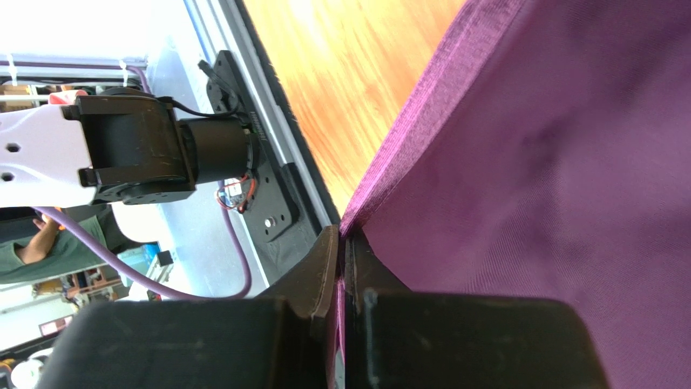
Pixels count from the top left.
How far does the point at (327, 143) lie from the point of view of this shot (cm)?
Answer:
27.6
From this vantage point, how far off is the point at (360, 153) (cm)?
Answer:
25.1
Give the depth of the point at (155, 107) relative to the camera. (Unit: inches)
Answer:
11.0
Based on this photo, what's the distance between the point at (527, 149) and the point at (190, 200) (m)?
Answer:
0.515
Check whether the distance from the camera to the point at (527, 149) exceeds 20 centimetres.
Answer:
no
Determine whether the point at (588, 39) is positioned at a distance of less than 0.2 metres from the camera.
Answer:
yes
